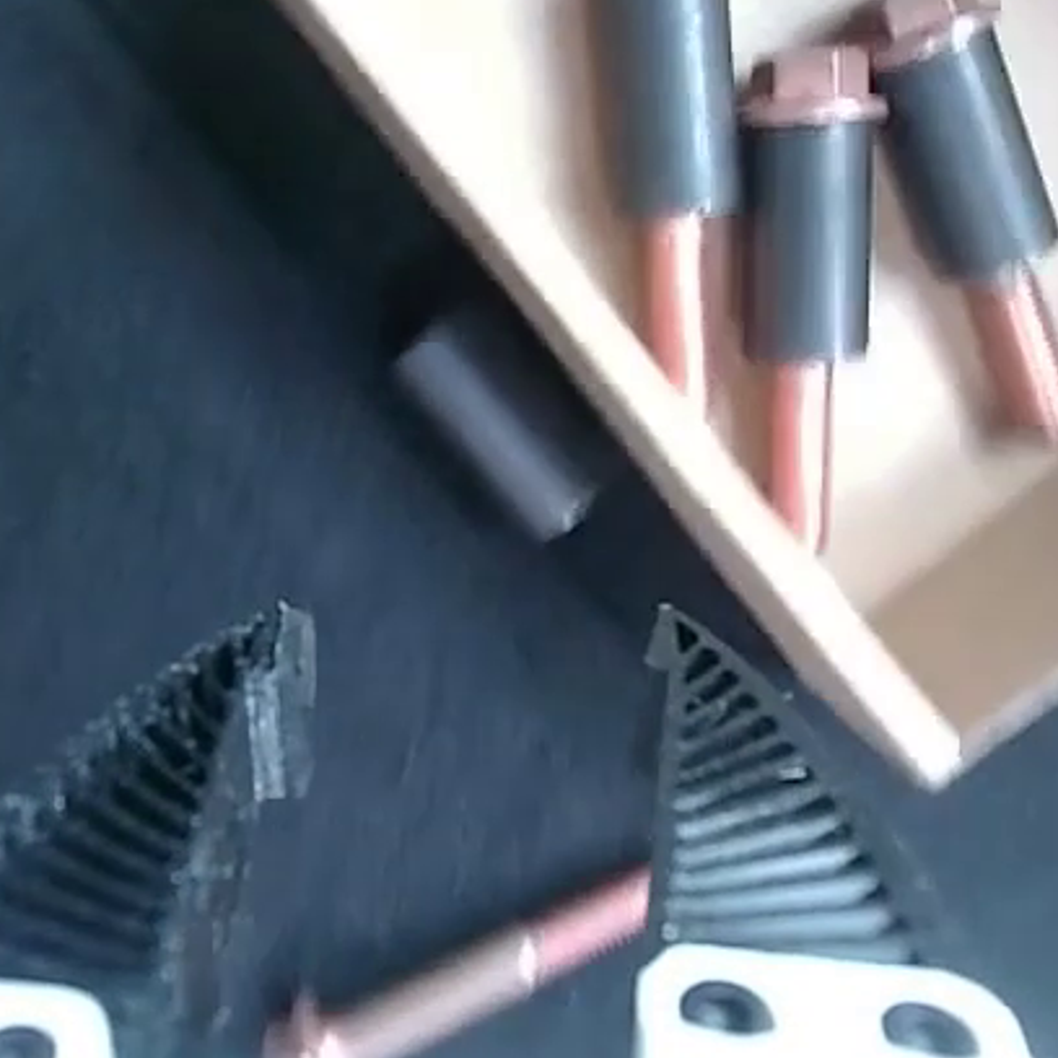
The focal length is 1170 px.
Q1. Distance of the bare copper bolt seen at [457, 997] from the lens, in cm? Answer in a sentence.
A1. In this image, the depth of the bare copper bolt seen at [457, 997] is roughly 19.9 centimetres.

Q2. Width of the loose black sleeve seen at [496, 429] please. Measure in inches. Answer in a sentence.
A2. The breadth of the loose black sleeve seen at [496, 429] is about 0.7 inches.

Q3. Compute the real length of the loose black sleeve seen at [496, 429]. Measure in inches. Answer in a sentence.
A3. The real-world length of the loose black sleeve seen at [496, 429] comes to approximately 1.5 inches.

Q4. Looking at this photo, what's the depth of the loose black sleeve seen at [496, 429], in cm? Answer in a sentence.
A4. From the viewpoint of this photo, the loose black sleeve seen at [496, 429] is 17.8 centimetres away.

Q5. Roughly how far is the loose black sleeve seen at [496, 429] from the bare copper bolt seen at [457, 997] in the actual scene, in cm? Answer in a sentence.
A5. As the crow flies, the loose black sleeve seen at [496, 429] to the bare copper bolt seen at [457, 997] is 9.8 centimetres.

